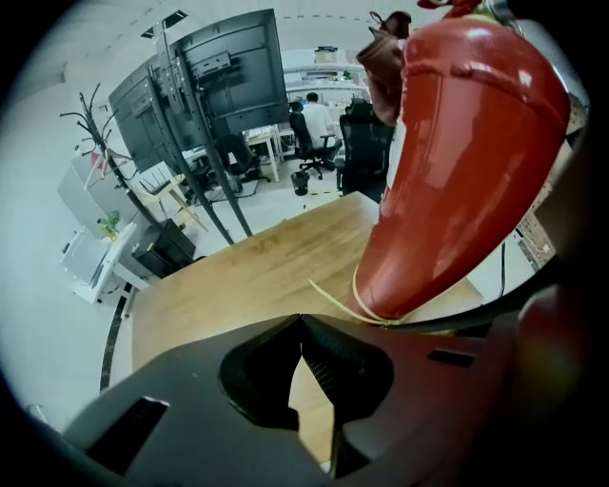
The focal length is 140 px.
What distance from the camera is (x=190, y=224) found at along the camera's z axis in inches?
71.04

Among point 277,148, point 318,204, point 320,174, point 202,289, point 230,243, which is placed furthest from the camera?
point 277,148

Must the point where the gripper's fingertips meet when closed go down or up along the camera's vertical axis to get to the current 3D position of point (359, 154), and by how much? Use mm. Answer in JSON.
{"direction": "up", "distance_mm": 833}

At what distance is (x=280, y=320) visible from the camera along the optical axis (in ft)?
0.302

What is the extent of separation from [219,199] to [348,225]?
0.870 meters

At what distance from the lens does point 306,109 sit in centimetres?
153.1

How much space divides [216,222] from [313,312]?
0.984 metres

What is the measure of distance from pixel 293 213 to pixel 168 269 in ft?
4.836

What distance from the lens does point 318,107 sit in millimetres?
1585

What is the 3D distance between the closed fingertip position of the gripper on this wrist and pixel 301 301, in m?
0.220

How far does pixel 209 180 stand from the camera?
8.559 feet

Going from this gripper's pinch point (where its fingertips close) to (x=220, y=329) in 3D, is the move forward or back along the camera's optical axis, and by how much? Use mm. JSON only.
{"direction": "forward", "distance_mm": 170}

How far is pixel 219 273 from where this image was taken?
15.09 inches

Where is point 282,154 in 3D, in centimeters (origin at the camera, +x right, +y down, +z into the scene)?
(-36.9, -172.7, 268.7)

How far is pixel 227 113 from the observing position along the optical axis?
578 millimetres

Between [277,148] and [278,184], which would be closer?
[278,184]

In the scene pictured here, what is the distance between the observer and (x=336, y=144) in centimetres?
190.8

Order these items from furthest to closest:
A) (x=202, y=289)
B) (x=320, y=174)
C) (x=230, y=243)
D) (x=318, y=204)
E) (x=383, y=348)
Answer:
(x=320, y=174) → (x=318, y=204) → (x=230, y=243) → (x=202, y=289) → (x=383, y=348)

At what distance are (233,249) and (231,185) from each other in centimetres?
67.8

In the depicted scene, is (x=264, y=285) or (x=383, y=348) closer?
(x=383, y=348)

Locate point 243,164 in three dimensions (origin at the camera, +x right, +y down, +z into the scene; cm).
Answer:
(-78.0, -102.6, 176.8)

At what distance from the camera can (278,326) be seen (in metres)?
0.081

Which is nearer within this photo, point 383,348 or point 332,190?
point 383,348

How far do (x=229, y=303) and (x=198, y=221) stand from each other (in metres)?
1.728

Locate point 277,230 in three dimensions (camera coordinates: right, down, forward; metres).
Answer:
(-0.075, -0.027, 0.469)

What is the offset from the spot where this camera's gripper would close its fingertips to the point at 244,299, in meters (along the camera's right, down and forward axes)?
(-0.146, 0.096, 0.218)

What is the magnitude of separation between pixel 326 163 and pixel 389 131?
1.259 meters
